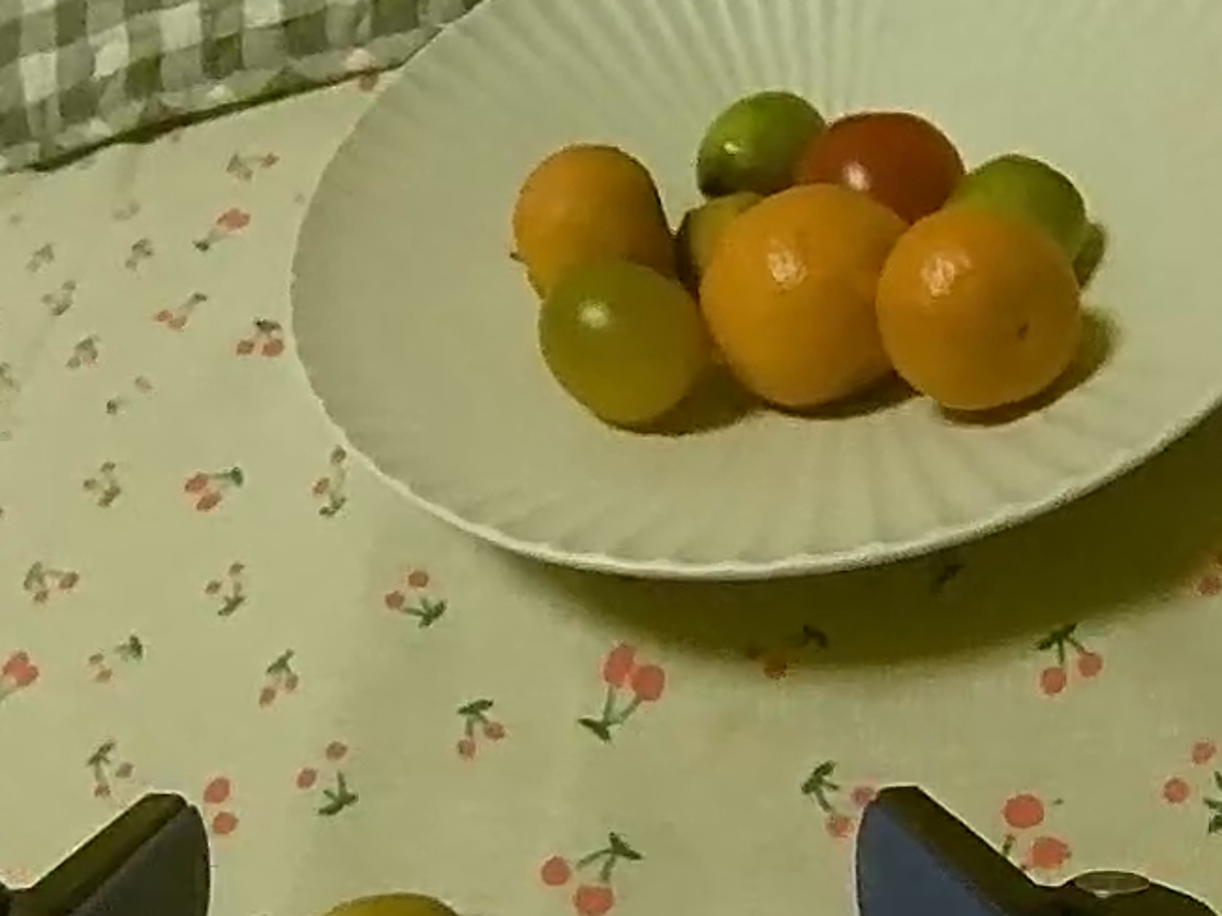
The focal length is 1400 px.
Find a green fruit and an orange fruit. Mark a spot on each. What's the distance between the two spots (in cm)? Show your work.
Green fruit: pixel (622, 331), depth: about 25.2 cm
Orange fruit: pixel (789, 290), depth: about 24.1 cm
Gap in the image plane: about 2.9 cm
Depth gap = 25.2 - 24.1 = 1.1 cm
Total distance = sqrt(gap in the image plane^2 + depth gap^2) = sqrt(2.9^2 + 1.1^2) = 3.1 cm
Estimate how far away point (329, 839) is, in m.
0.247
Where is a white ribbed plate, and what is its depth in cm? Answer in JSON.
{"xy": [1038, 27], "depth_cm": 29.3}
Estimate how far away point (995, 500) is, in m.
0.202
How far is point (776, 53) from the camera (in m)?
0.324
